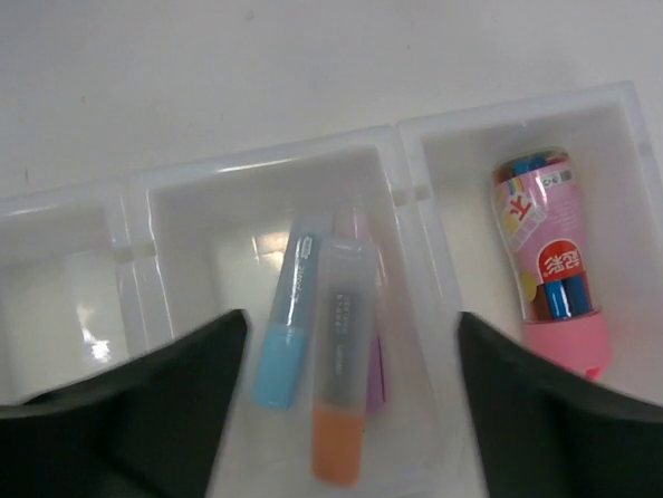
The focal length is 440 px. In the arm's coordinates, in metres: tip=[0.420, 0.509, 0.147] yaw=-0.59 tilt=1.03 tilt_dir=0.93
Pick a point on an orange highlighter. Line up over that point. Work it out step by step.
Orange highlighter: pixel (336, 373)
Going straight down, the gripper lands at: (343, 325)
Gap right in the picture ~ -0.003 m
Gap up in the picture ~ -0.025 m
Picture right, in the arm's axes = (cos(yaw), sin(yaw)) = (cos(-0.59), sin(-0.59)) = (0.831, -0.556)
Picture up, in the arm's axes = (-sin(yaw), cos(yaw)) = (0.556, 0.831)
Move = gap right * picture right + gap up * picture up = -0.003 * (0.831, -0.556) + (-0.025) * (0.556, 0.831) = (-0.016, -0.019) m
Goal = tip + move = (0.420, 0.509) + (-0.016, -0.019) = (0.404, 0.490) m
Length of the move = sqrt((-0.016)**2 + (-0.019)**2) = 0.025 m
Lined up before the move (within 0.02 m)? 0.025 >= 0.02, so no
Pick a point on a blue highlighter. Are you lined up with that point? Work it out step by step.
Blue highlighter: pixel (288, 336)
Going straight down, the gripper lands at: (343, 325)
Gap right in the picture ~ -0.029 m
Gap up in the picture ~ -0.006 m
Picture right, in the arm's axes = (cos(yaw), sin(yaw)) = (cos(-0.59), sin(-0.59)) = (0.831, -0.556)
Picture up, in the arm's axes = (-sin(yaw), cos(yaw)) = (0.556, 0.831)
Move = gap right * picture right + gap up * picture up = -0.029 * (0.831, -0.556) + (-0.006) * (0.556, 0.831) = (-0.027, 0.011) m
Goal = tip + move = (0.420, 0.509) + (-0.027, 0.011) = (0.393, 0.520) m
Length of the move = sqrt((-0.027)**2 + 0.011**2) = 0.029 m
Lined up (within 0.02 m)? 0.029 >= 0.02, so no
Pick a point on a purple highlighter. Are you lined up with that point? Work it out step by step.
Purple highlighter: pixel (377, 385)
Going straight down, the gripper lands at: (343, 325)
Gap right in the picture ~ 0.019 m
Gap up in the picture ~ -0.033 m
Picture right, in the arm's axes = (cos(yaw), sin(yaw)) = (cos(-0.59), sin(-0.59)) = (0.831, -0.556)
Picture up, in the arm's axes = (-sin(yaw), cos(yaw)) = (0.556, 0.831)
Move = gap right * picture right + gap up * picture up = 0.019 * (0.831, -0.556) + (-0.033) * (0.556, 0.831) = (-0.003, -0.038) m
Goal = tip + move = (0.420, 0.509) + (-0.003, -0.038) = (0.417, 0.471) m
Length of the move = sqrt((-0.003)**2 + (-0.038)**2) = 0.038 m
Lined up (within 0.02 m)? 0.038 >= 0.02, so no
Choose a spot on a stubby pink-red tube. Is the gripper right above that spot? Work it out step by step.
Stubby pink-red tube: pixel (551, 268)
Going straight down, the gripper lands at: (343, 325)
Gap right in the picture ~ 0.111 m
Gap up in the picture ~ 0.030 m
Picture right, in the arm's axes = (cos(yaw), sin(yaw)) = (cos(-0.59), sin(-0.59)) = (0.831, -0.556)
Picture up, in the arm's axes = (-sin(yaw), cos(yaw)) = (0.556, 0.831)
Move = gap right * picture right + gap up * picture up = 0.111 * (0.831, -0.556) + 0.030 * (0.556, 0.831) = (0.109, -0.037) m
Goal = tip + move = (0.420, 0.509) + (0.109, -0.037) = (0.529, 0.472) m
Length of the move = sqrt(0.109**2 + (-0.037)**2) = 0.115 m
Lined up (within 0.02 m)? 0.115 >= 0.02, so no
